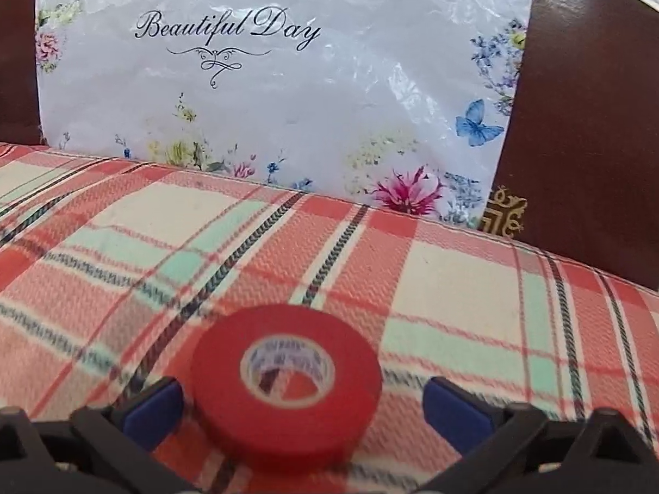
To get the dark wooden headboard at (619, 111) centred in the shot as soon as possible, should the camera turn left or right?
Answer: right
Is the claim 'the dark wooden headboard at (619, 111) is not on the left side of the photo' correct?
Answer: yes
